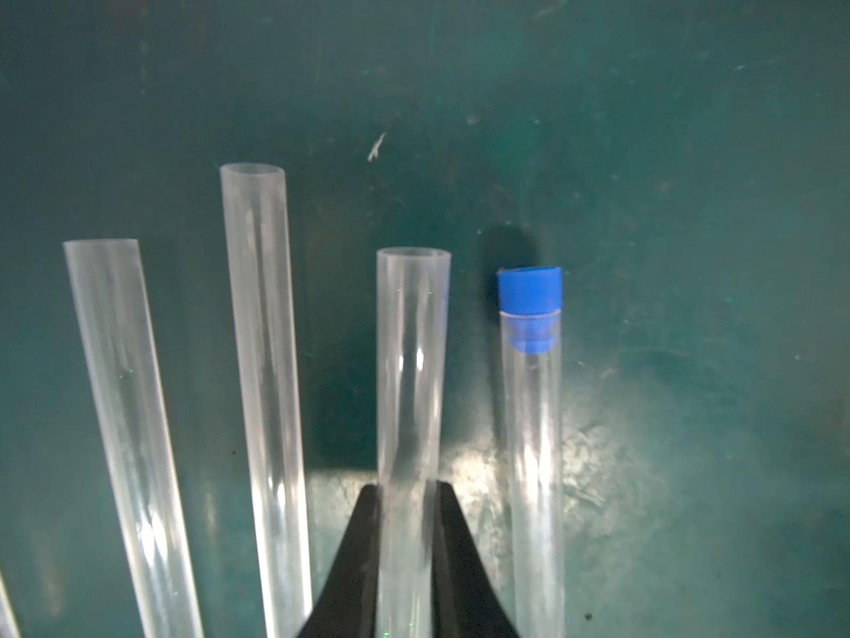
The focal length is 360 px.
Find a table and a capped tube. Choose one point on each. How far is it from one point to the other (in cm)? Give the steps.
Table: pixel (725, 166), depth: about 9.4 cm
Capped tube: pixel (534, 442), depth: about 10.2 cm
Difference across the image: about 8.5 cm
Depth difference = 10.2 - 9.4 = 0.8 cm
Straight-line distance = sqrt(difference across the image^2 + depth difference^2) = sqrt(8.5^2 + 0.8^2) = 8.5 cm
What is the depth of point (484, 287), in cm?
9.8
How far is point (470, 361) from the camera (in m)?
0.102
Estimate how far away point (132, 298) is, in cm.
9.9
